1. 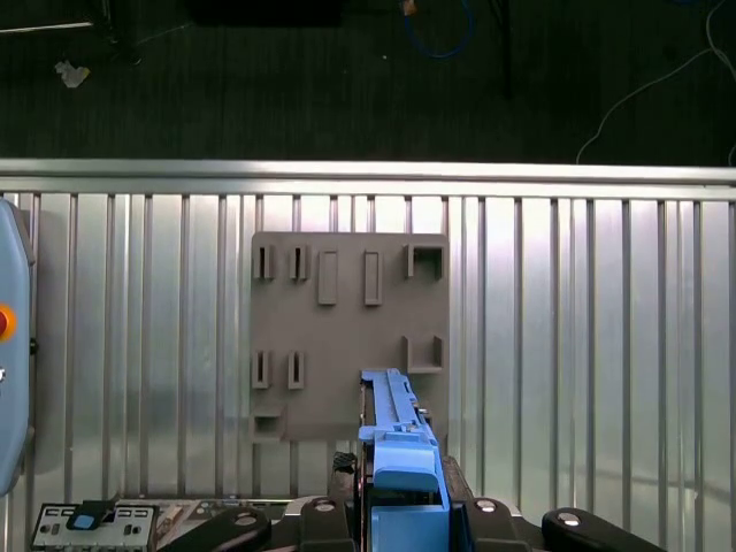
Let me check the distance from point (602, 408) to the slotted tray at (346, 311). ~11.7 inches.
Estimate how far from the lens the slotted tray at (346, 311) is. ~18.6 inches.
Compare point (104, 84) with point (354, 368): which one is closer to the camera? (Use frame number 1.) Point (354, 368).
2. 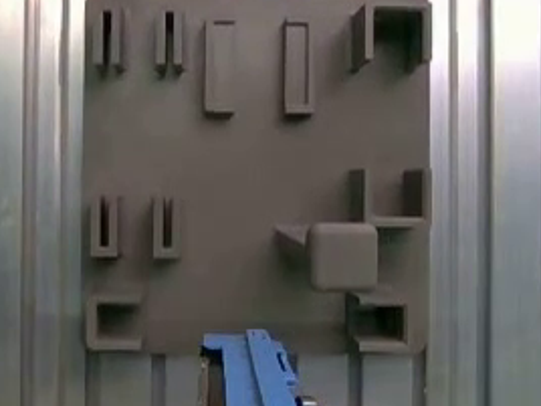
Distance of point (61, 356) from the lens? ~18.8 inches.
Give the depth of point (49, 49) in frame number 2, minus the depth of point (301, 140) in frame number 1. -33.5 inches.
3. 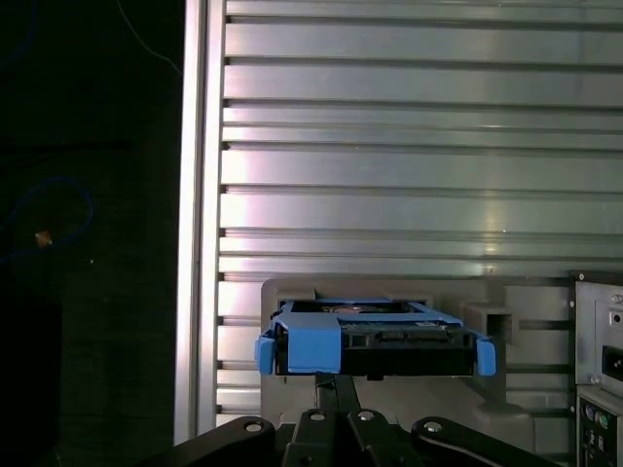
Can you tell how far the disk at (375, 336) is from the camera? ~7.6 inches.
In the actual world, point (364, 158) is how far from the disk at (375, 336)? ~7.9 inches.
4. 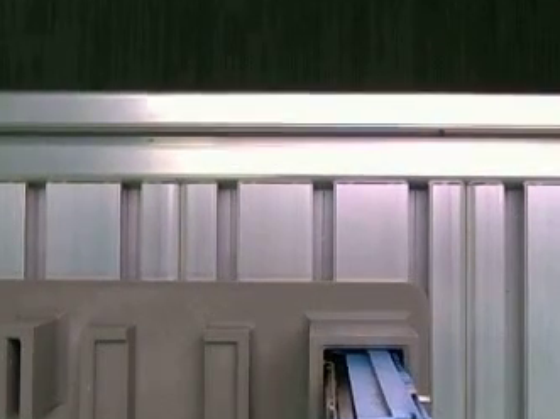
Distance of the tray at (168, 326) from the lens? ~10.7 inches.
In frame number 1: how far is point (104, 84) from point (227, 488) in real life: ~51.5 inches.
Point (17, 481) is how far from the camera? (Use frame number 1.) ~18.7 inches.
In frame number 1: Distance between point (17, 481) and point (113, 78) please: ~48.0 inches.
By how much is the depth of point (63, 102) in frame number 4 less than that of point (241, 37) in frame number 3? 2.8 inches.
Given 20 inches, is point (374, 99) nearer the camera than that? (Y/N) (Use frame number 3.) Y.
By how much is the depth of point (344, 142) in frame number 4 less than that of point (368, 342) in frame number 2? 6.7 inches.
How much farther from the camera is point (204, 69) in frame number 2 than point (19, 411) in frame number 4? 8.4 inches.
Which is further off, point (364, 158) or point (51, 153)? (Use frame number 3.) Point (51, 153).
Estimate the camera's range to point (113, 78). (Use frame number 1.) ~51.7 inches.
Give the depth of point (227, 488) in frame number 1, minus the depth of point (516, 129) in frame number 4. 8.1 inches.
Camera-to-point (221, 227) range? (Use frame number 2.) ~18.7 inches.
